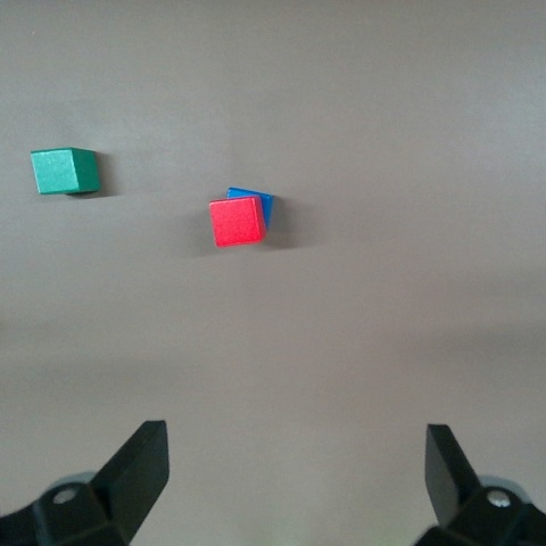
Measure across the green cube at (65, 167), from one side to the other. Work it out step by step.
Actual span ≈ 5.2 cm
Opposite edges: (65, 148), (65, 193)
Span in the image = 193 - 148 = 45 px
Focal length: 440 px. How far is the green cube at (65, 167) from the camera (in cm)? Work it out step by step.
Distance = focal length × actual span / span in the image = 440 × 5.2 / 45 = 50.8 cm
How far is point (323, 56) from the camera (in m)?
0.530
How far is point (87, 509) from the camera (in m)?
0.103
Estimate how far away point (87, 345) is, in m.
0.595
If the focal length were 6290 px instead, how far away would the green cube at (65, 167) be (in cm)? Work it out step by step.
Distance = focal length × actual span / span in the image = 6290 × 5.2 / 45 = 726.8 cm
